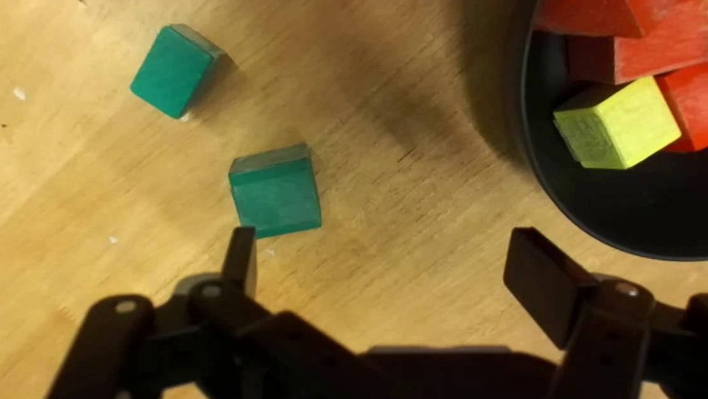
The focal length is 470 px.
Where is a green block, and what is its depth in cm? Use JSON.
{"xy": [172, 72], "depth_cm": 19.9}
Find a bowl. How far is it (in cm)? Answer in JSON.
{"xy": [651, 218], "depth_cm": 22.1}
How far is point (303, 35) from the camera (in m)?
0.226
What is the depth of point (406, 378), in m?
0.087
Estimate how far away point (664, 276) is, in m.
0.279
